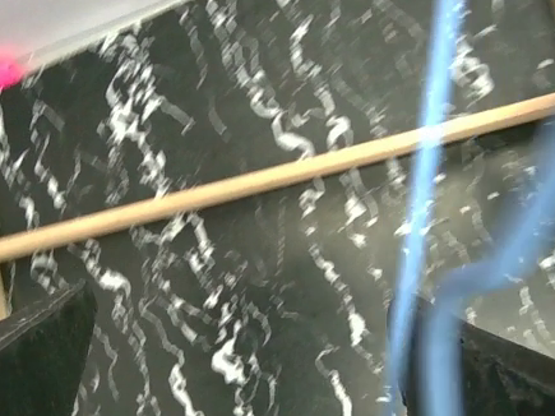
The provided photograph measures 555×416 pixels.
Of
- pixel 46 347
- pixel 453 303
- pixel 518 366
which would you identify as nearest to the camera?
pixel 518 366

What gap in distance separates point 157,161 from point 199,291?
134 millimetres

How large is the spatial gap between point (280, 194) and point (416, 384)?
1.184 ft

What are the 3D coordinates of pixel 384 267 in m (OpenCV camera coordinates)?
(0.097, 0.054, 0.463)

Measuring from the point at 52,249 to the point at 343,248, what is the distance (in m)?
0.290

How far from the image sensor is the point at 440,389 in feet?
0.352

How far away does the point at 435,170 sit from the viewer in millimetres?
465

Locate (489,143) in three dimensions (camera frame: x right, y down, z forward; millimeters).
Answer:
(189, -57, 463)

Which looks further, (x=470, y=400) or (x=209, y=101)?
(x=209, y=101)

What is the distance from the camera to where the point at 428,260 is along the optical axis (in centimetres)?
46.0

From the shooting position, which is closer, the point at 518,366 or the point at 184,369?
the point at 518,366

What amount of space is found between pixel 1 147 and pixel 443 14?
0.454 metres

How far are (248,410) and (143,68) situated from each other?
0.349 metres

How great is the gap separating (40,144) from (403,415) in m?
0.441

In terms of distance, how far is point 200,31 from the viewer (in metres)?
0.495

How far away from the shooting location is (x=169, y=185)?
1.595 ft

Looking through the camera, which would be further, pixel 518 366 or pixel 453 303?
pixel 453 303

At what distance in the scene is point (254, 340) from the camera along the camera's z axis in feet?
1.534

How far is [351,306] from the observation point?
0.462 m

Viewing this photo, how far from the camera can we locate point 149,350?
47.5 centimetres

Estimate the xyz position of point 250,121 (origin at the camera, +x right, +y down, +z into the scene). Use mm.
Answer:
(-26, -82, 484)

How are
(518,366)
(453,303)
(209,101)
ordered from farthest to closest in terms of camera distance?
(209,101)
(453,303)
(518,366)

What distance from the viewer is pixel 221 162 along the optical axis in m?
0.483
